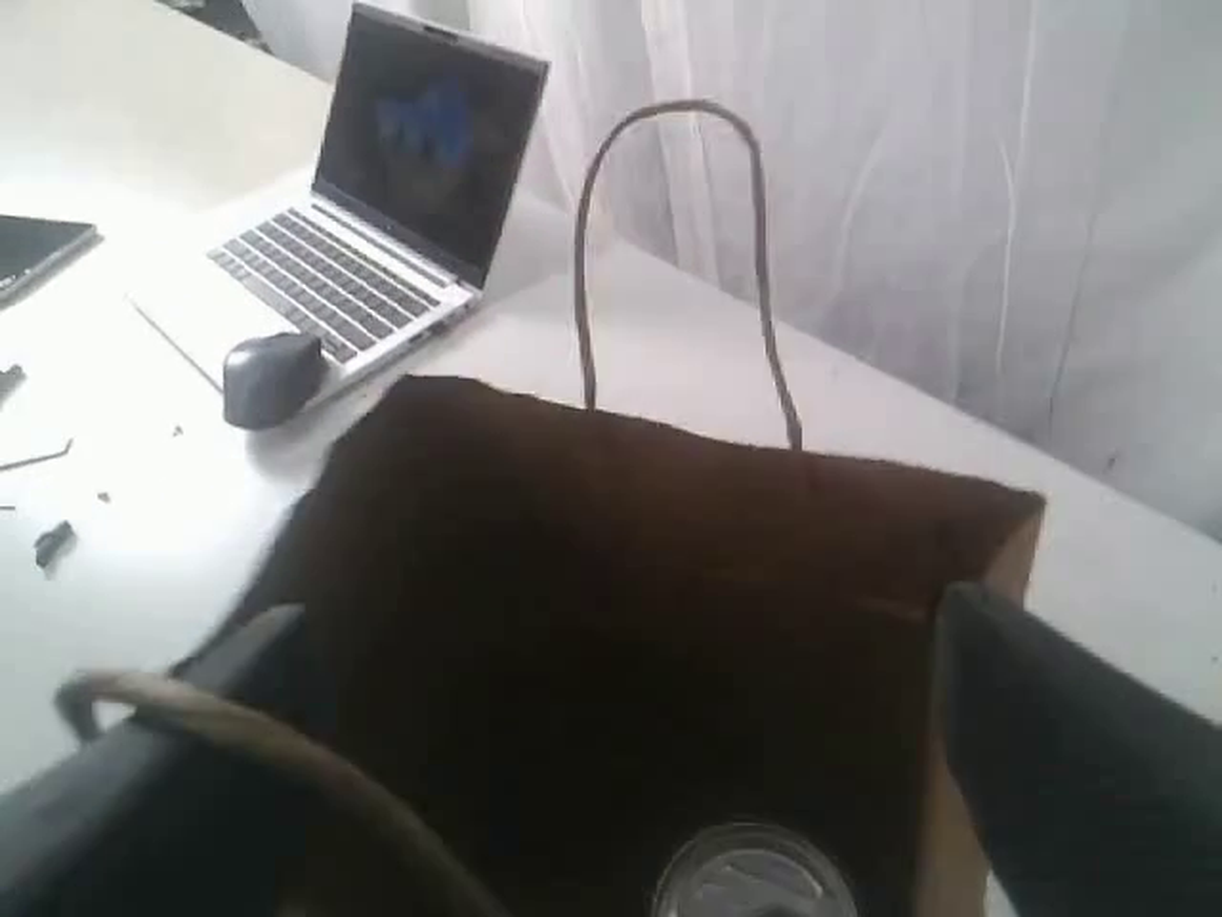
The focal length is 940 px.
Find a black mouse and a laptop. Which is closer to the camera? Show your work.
Black mouse: pixel (273, 373), depth ~ 72.8 cm
Laptop: pixel (371, 258), depth ~ 89.4 cm
Depths: 72.8 < 89.4
Closer: black mouse
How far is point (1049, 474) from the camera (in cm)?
59.3
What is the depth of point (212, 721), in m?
0.08
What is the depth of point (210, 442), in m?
0.73
